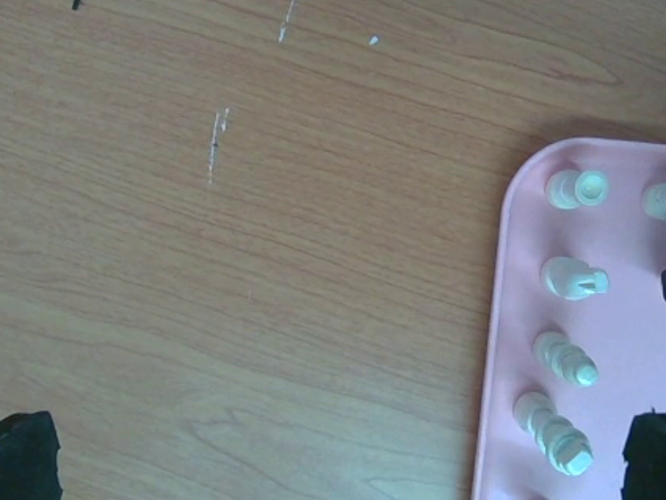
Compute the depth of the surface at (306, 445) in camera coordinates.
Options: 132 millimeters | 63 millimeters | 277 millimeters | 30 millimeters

277 millimeters

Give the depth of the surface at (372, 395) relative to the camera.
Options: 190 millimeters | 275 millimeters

275 millimeters

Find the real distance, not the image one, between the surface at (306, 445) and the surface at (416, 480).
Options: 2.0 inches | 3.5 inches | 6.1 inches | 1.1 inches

2.0 inches

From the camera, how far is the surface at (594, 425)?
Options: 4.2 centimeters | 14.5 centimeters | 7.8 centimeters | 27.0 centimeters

27.0 centimeters

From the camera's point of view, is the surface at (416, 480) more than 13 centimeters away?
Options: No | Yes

Yes

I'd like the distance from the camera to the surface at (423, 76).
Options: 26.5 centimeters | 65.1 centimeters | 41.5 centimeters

26.5 centimeters

